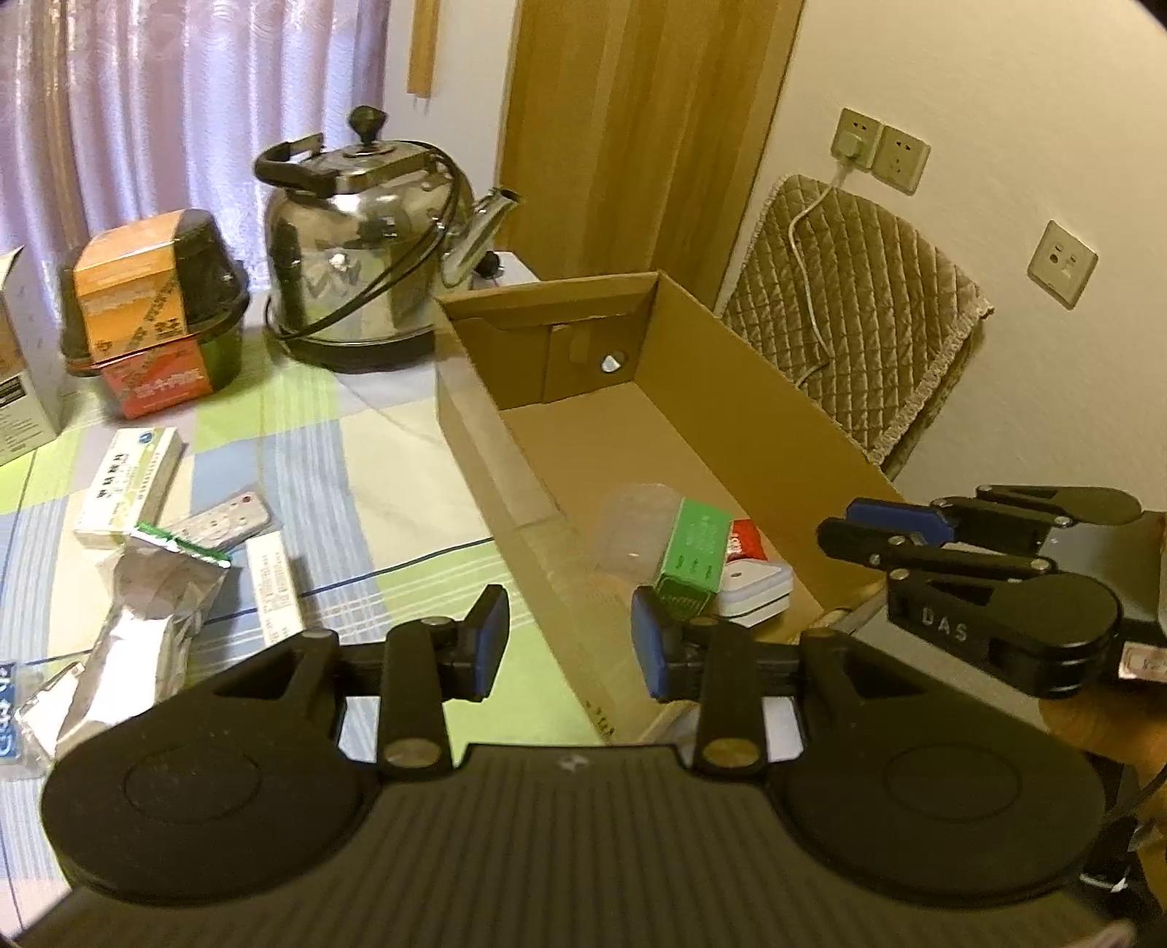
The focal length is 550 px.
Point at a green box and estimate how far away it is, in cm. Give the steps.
Position in the image: (694, 562)
Edges: (664, 552), (722, 573)
Size in pixels = √((722 - 664)² + (573 - 552)²) = 62 px
Real size ≈ 3.1 cm
Depth = focal length × real size / size in pixels = 550 × 3.1 / 62 = 27.5 cm
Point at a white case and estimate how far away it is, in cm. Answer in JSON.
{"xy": [755, 588], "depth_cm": 33.1}
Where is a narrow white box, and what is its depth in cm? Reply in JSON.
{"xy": [276, 584], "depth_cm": 30.0}
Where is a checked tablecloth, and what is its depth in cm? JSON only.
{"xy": [380, 453], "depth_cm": 44.1}
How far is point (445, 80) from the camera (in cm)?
72.8
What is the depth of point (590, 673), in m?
0.279
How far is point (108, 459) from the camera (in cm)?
34.7
